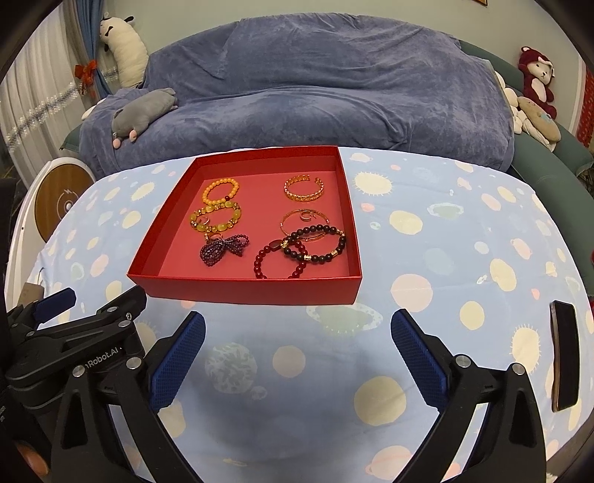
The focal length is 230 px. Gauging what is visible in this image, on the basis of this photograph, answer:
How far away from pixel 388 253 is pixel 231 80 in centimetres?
127.6

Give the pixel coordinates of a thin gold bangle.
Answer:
(303, 223)

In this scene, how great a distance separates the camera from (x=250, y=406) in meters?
0.16

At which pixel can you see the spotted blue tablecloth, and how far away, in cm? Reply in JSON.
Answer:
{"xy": [426, 260], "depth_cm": 24.0}

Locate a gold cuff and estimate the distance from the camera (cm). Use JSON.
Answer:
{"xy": [304, 189], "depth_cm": 33.6}

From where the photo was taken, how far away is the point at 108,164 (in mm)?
831

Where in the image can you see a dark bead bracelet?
(315,245)

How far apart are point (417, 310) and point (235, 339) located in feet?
0.59

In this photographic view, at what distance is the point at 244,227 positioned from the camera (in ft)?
0.97

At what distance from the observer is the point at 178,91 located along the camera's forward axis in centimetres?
104.7

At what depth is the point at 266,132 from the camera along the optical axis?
2.530 feet

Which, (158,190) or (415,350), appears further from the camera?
(158,190)

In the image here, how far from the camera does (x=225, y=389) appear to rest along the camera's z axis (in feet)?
0.56

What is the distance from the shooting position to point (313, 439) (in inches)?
5.48

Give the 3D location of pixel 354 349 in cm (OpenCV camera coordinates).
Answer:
(5.0, 8.9, 18.8)

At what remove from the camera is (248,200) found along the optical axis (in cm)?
32.9

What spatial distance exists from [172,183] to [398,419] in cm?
50.0

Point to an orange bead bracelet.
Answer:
(219,191)

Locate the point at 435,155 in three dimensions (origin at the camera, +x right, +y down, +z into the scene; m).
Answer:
(0.546, -0.376, 0.743)

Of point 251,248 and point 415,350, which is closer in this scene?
point 415,350

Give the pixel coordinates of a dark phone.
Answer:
[564,355]

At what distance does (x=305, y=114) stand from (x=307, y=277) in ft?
2.37

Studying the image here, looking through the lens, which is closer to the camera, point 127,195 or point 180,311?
point 180,311
